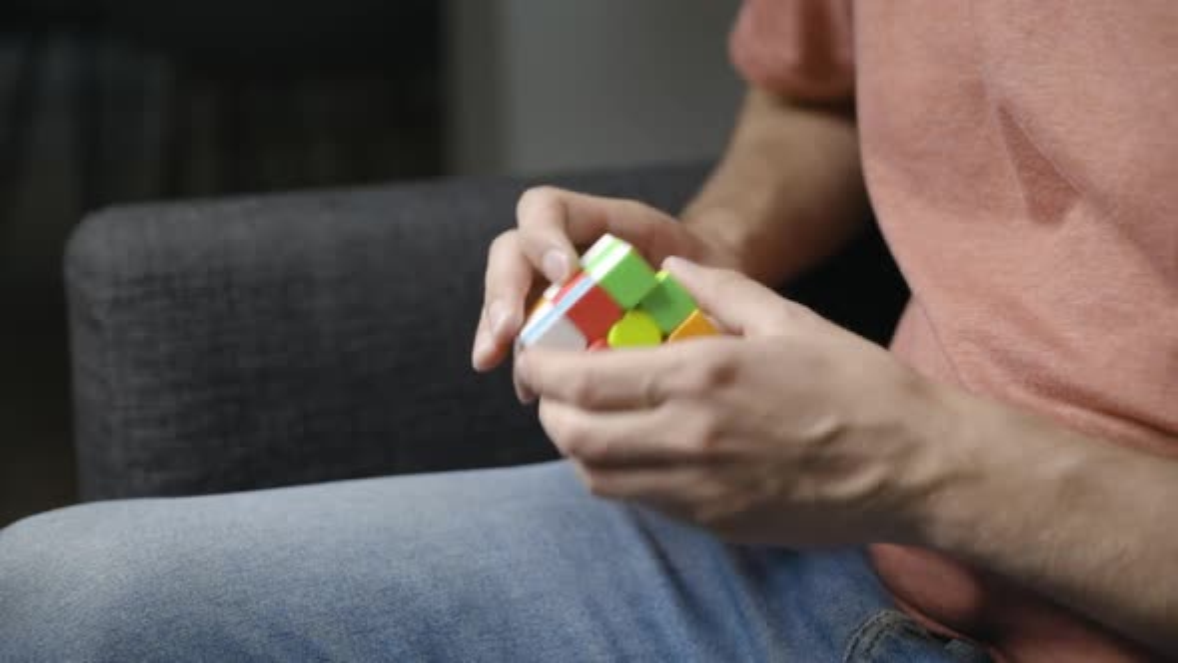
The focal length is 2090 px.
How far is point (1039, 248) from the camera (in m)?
0.890
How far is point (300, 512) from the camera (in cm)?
93.9
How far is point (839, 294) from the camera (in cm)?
116.5
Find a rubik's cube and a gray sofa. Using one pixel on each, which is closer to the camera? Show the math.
Rubik's cube: at (613, 304), depth: about 81.6 cm
Gray sofa: at (324, 334), depth: about 110.3 cm
Comparison: 81.6 < 110.3
Closer to the camera: rubik's cube
